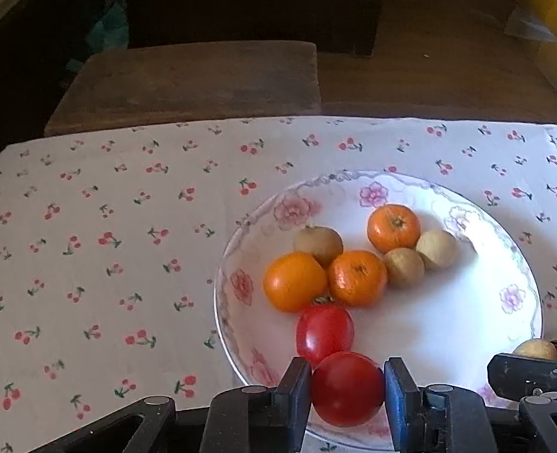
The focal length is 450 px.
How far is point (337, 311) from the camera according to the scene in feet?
0.760

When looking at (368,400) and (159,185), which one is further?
(159,185)

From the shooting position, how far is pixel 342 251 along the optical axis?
0.884ft

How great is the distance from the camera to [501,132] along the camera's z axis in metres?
0.382

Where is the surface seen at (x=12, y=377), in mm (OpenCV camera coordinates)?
(-171, 88, 235)

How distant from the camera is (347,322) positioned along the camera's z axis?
22.9cm

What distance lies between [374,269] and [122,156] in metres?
0.244

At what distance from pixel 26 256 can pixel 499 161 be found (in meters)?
0.397

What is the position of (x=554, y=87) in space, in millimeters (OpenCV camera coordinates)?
(680, -373, 944)

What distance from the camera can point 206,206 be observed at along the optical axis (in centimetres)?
33.4

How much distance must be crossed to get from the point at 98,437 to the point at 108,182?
0.302 metres

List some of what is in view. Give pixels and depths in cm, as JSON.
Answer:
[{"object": "red tomato", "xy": [347, 389], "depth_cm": 13.8}]

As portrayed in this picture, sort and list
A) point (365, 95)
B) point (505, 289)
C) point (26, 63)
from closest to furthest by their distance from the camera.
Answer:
point (505, 289)
point (26, 63)
point (365, 95)

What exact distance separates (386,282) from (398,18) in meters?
1.104

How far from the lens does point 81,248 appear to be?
1.005ft

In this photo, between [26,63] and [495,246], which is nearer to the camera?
[495,246]

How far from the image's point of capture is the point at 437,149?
36.9cm

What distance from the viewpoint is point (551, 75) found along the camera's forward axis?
94.9cm
